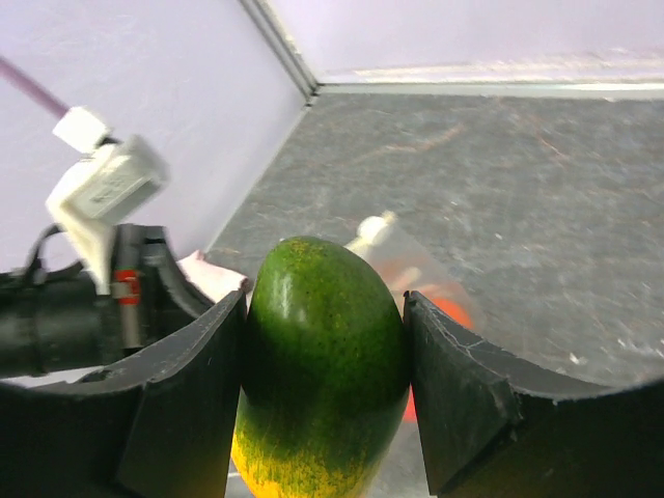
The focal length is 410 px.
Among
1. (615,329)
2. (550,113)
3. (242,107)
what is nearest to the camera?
(615,329)

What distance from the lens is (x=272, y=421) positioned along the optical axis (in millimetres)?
115

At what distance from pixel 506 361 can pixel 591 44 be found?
0.588 meters

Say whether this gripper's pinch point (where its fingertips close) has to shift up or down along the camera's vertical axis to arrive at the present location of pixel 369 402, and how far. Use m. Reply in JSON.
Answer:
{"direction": "down", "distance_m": 0.026}

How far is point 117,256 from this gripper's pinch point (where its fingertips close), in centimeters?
12.9

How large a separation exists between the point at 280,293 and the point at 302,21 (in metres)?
0.769

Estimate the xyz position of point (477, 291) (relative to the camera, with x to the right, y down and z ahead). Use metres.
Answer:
(0.164, 0.046, 0.455)

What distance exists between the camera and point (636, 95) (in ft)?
1.581

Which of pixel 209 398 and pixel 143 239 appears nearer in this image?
pixel 209 398

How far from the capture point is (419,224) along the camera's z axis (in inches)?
21.32

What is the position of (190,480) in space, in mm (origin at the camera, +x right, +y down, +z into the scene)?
(-29, 47, 82)

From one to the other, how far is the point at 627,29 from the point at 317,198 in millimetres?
454

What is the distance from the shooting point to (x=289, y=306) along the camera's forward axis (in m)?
0.116

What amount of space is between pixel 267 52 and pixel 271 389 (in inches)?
32.32

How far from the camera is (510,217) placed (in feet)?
1.580

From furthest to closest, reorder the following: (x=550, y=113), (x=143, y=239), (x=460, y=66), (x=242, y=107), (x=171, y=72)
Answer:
(x=242, y=107) > (x=171, y=72) > (x=460, y=66) > (x=550, y=113) > (x=143, y=239)

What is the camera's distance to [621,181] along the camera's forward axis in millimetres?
439

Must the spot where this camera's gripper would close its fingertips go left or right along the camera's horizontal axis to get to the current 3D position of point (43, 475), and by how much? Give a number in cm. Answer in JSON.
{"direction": "left", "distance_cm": 3.1}

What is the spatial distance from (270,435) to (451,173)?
19.92 inches

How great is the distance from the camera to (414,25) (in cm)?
62.6

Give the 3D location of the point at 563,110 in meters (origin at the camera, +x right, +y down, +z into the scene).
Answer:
(0.302, -0.182, 0.522)

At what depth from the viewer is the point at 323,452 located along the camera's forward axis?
0.365 ft

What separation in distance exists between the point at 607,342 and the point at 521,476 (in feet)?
1.267

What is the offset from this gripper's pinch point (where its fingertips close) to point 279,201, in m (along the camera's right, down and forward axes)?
(-0.090, -0.102, 0.565)

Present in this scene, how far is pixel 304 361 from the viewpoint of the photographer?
112 millimetres

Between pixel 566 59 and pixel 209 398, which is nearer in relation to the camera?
pixel 209 398
